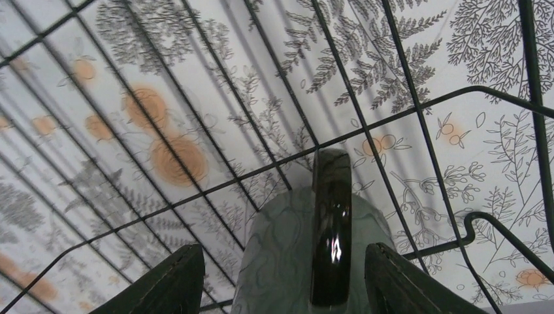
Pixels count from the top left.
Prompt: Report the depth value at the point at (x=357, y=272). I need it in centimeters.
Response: approx. 11.3cm

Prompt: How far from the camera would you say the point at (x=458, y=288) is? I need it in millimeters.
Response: approx. 222mm

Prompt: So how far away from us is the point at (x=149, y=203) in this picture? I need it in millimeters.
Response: approx. 217mm

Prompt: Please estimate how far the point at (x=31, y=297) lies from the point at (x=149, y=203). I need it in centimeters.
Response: approx. 21.6cm

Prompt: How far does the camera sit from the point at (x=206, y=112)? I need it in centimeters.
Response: approx. 17.7cm

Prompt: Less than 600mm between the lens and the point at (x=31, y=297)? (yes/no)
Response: yes

